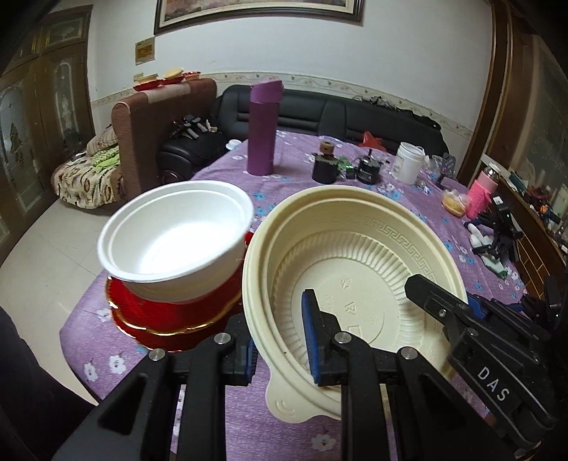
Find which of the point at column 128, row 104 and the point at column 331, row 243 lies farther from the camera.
The point at column 128, row 104.

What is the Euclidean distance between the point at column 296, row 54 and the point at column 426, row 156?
~1.27 meters.

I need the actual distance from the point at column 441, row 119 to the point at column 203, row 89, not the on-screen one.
~2.00 meters.

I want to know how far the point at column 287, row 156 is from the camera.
~0.58 meters.

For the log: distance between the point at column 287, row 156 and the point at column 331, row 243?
~0.48 meters.

